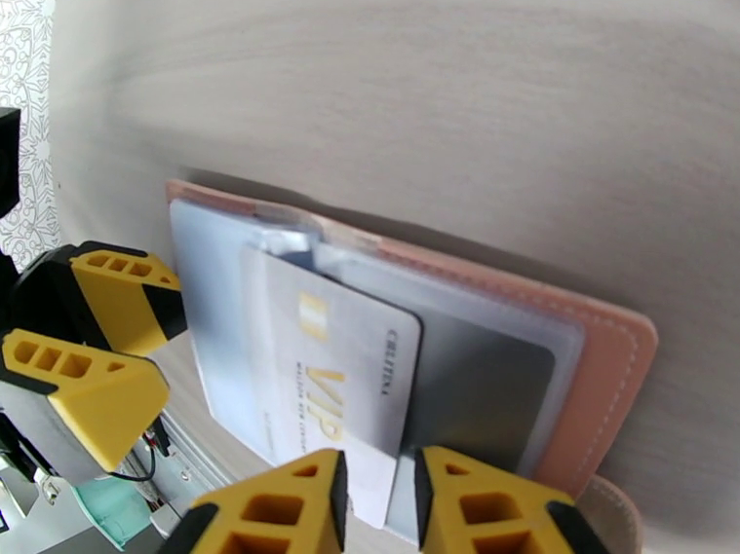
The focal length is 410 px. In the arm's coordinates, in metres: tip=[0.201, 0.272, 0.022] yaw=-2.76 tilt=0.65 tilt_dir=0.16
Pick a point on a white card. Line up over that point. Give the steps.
White card: pixel (334, 349)
Where the gripper would land: (403, 461)
Error right in the image ≈ -0.020 m
Error up in the image ≈ 0.026 m
Image right, in the arm's axes = (cos(yaw), sin(yaw)) = (cos(-2.76), sin(-2.76)) = (-0.928, -0.372)
Image up, in the arm's axes = (-sin(yaw), cos(yaw)) = (0.372, -0.928)
Move = error right · image right + error up · image up = -0.020 · (-0.928, -0.372) + 0.026 · (0.372, -0.928) = (0.028, -0.017) m
New position = tip + move = (0.201, 0.272) + (0.028, -0.017) = (0.229, 0.255) m
Distance to move = √(0.028² + (-0.017)²) = 0.033 m
Lined up already (within 0.02 m)? 0.033 ≥ 0.02, so no
